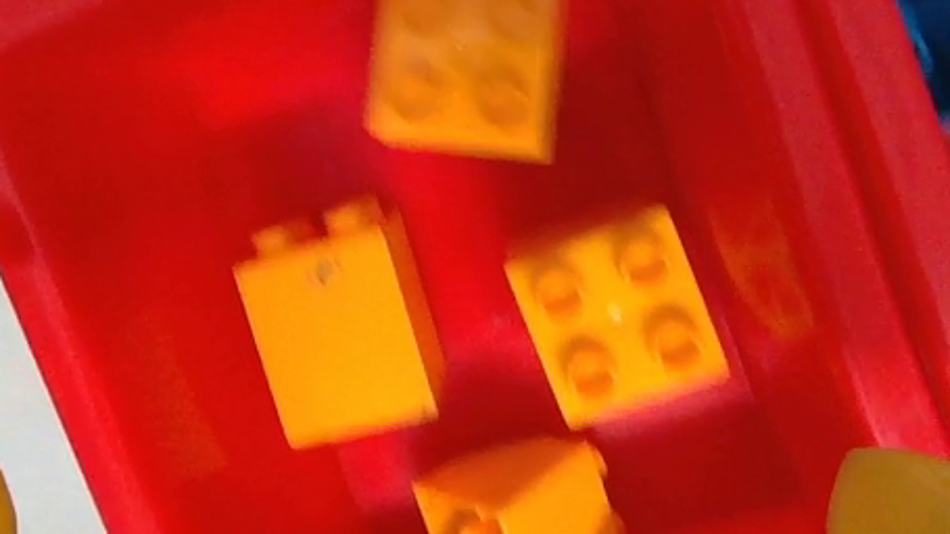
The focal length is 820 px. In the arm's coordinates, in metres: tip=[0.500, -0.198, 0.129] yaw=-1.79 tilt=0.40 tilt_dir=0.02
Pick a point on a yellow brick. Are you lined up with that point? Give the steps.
Yellow brick: pixel (466, 61)
Going straight down, the gripper lands at: (458, 314)
Gap right in the image ~ 0.004 m
Gap up in the image ~ 0.055 m
Image right, in the arm's axes = (cos(yaw), sin(yaw)) = (cos(-1.79), sin(-1.79)) = (-0.217, -0.976)
Image up, in the arm's axes = (-sin(yaw), cos(yaw)) = (0.976, -0.217)
Move = gap right * image right + gap up * image up = 0.004 * (-0.217, -0.976) + 0.055 * (0.976, -0.217) = (0.053, -0.016) m
Target = tip + move = (0.500, -0.198) + (0.053, -0.016) = (0.553, -0.214) m
Length of the move = sqrt(0.053**2 + (-0.016)**2) = 0.055 m
Lined up (within 0.02 m)? 0.055 >= 0.02, so no
